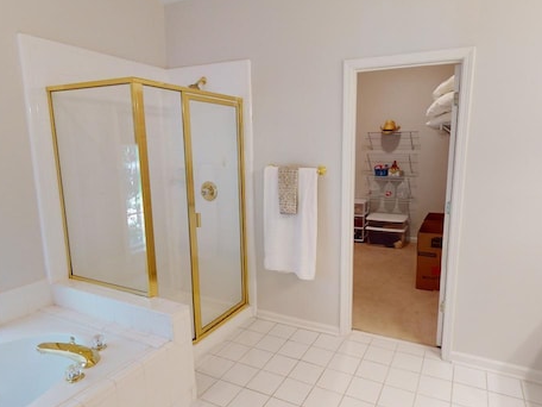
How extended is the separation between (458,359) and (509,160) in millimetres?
1347

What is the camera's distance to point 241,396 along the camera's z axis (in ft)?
6.92

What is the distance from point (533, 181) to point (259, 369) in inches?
80.4

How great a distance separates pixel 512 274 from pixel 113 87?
103 inches

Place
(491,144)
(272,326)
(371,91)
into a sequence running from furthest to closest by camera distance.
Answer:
(371,91)
(272,326)
(491,144)

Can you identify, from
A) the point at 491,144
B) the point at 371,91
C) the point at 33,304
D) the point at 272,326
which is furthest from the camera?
the point at 371,91

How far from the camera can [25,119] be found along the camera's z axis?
7.40ft

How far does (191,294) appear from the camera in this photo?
2.58 meters

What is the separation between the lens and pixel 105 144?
2397mm

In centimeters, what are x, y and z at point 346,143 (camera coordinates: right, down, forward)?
(53, -42, 243)

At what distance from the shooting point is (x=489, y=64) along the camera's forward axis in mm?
1921

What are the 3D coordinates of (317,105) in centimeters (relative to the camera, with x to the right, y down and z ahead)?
(34, -69, 248)

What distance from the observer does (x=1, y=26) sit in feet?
6.94

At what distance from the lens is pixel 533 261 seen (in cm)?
196

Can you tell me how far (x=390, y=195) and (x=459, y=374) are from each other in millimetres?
3272

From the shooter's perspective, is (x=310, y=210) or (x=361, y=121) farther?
(x=361, y=121)

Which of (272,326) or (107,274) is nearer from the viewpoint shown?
(107,274)

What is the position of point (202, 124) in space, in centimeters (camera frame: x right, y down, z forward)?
(-48, -56, 259)

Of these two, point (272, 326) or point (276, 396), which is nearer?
point (276, 396)

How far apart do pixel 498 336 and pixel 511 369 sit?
0.22 meters

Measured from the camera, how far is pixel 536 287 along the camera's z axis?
197 centimetres

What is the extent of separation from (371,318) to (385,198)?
2.64 m

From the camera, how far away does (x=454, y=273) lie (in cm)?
218
